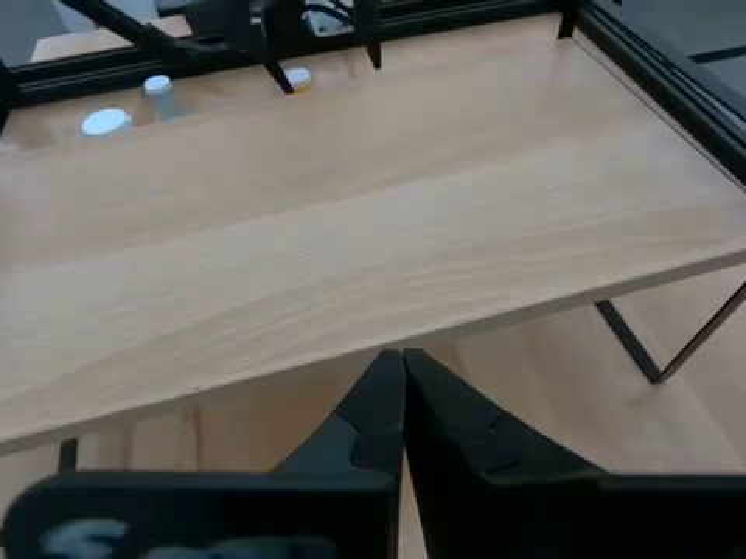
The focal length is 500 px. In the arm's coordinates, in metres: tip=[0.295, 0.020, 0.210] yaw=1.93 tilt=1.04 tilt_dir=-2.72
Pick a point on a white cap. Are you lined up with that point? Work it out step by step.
White cap: at (108, 115)
Going straight down, the gripper lands at: (404, 478)
Error right in the image ≈ -0.238 m
Error up in the image ≈ 0.331 m
Image right, in the arm's axes = (cos(yaw), sin(yaw)) = (cos(1.93), sin(1.93)) = (-0.352, 0.936)
Image up, in the arm's axes = (-sin(yaw), cos(yaw)) = (-0.936, -0.352)
Move = error right × image right + error up × image up = -0.238 × (-0.352, 0.936) + 0.331 × (-0.936, -0.352) = (-0.226, -0.339) m
New position = tip + move = (0.295, 0.020) + (-0.226, -0.339) = (0.069, -0.319) m
Length of the move = √((-0.226)² + (-0.339)²) = 0.407 m
Lined up (within 0.02 m)? 0.407 ≥ 0.02, so no
